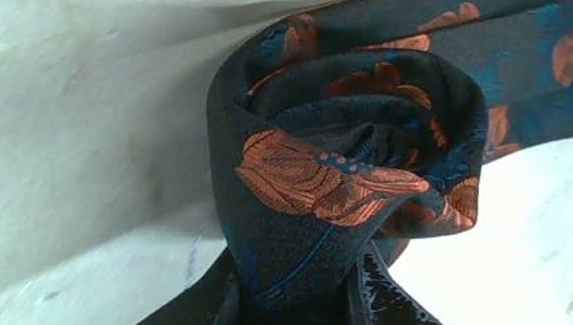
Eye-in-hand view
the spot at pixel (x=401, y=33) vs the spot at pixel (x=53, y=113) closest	The spot at pixel (x=53, y=113)
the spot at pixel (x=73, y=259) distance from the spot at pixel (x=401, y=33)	0.12 metres
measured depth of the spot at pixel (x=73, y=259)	0.15 metres
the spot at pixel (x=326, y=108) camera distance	0.15 metres
